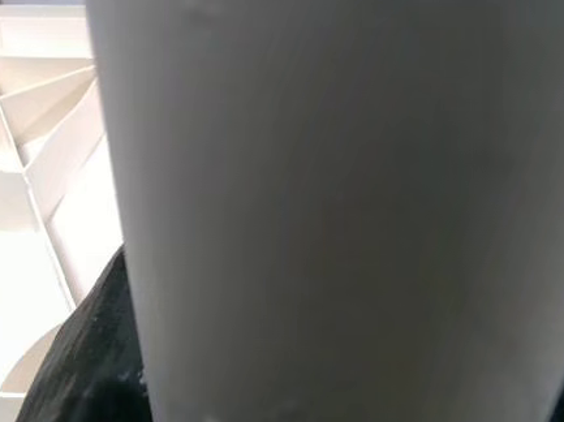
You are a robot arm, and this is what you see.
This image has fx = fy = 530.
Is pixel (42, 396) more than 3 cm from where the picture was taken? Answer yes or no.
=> Yes
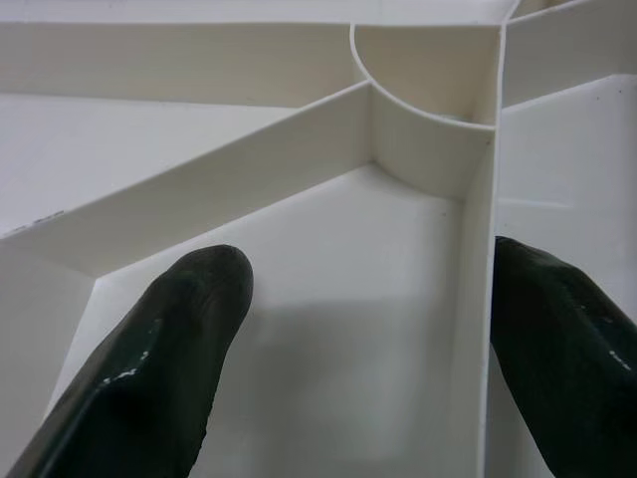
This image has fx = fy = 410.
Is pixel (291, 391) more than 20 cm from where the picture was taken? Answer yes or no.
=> No
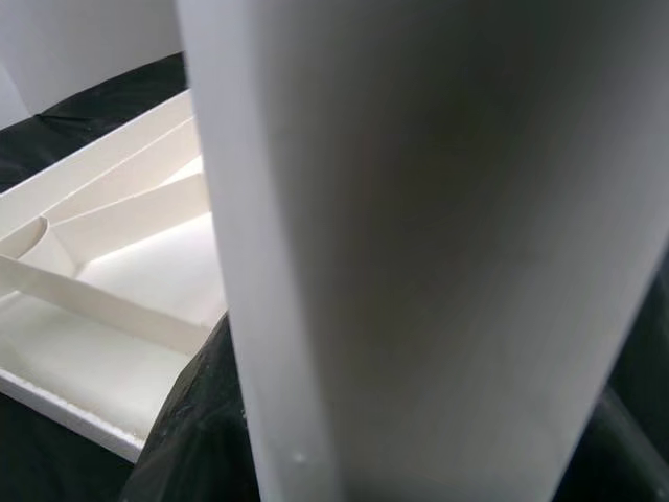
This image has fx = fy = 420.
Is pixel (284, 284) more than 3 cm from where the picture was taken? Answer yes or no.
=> Yes
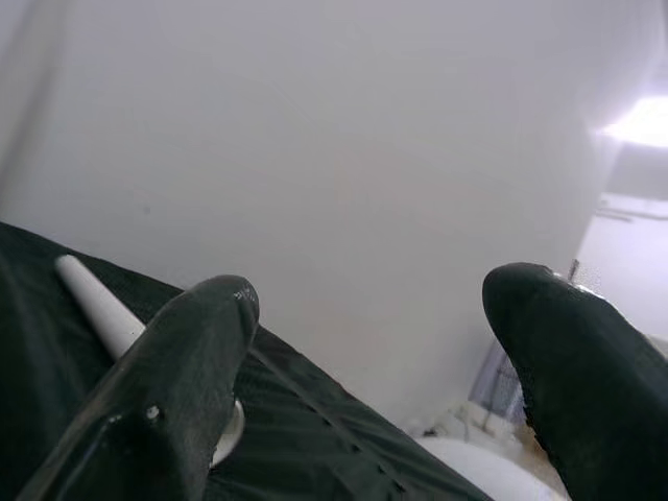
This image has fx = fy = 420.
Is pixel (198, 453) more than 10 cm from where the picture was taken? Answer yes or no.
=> No
